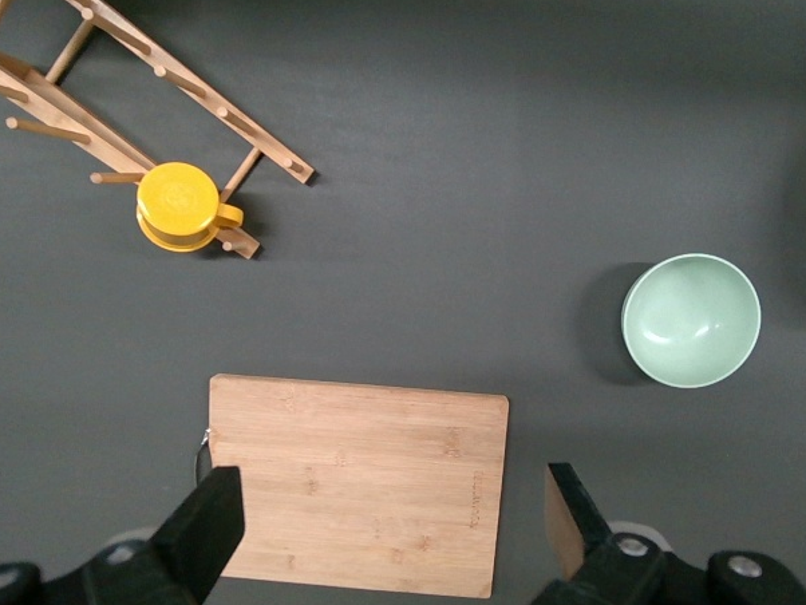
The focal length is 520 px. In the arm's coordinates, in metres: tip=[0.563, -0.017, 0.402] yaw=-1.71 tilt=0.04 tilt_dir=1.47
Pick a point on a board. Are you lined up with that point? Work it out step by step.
Board: pixel (358, 482)
Spot straight below the gripper: (434, 324)
Offset right in the picture ≈ -0.088 m
Offset up in the picture ≈ -0.178 m
Picture right, in the arm's axes = (cos(yaw), sin(yaw)) = (cos(-1.71), sin(-1.71)) = (-0.139, -0.990)
Picture up, in the arm's axes = (-sin(yaw), cos(yaw)) = (0.990, -0.139)
Move = offset right × picture right + offset up × picture up = -0.088 × (-0.139, -0.990) + (-0.178) × (0.990, -0.139) = (-0.164, 0.112) m
Goal = tip + move = (0.563, -0.017) + (-0.164, 0.112) = (0.399, 0.095) m
Distance to move = √((-0.164)² + 0.112²) = 0.199 m
Lined up (within 0.02 m)? 0.199 ≥ 0.02, so no
